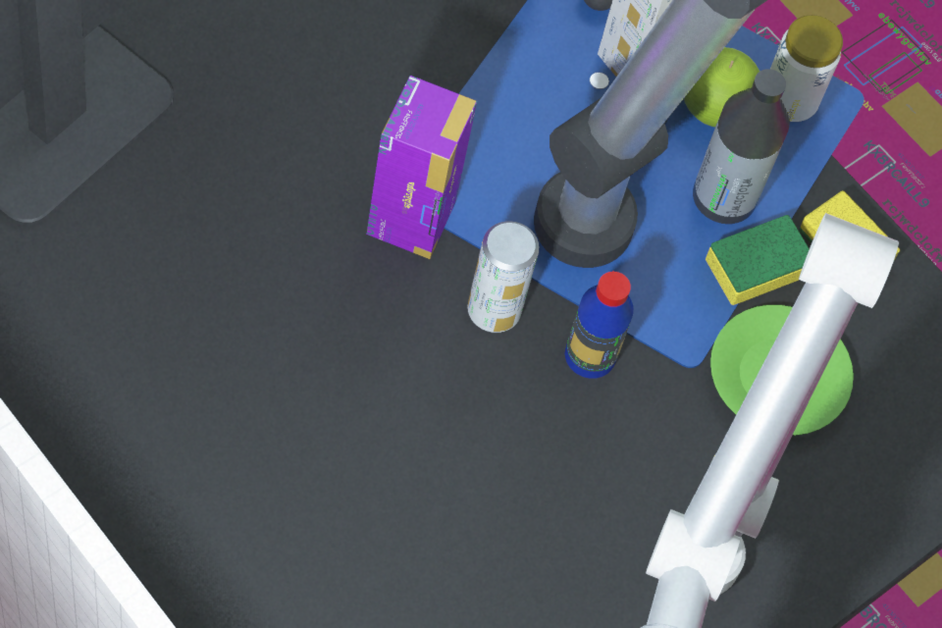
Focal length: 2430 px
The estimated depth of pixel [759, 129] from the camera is 231 cm.
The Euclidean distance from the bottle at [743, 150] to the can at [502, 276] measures 27 cm.
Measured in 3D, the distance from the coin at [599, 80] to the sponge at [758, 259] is 27 cm.
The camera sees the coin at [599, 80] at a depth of 251 cm.
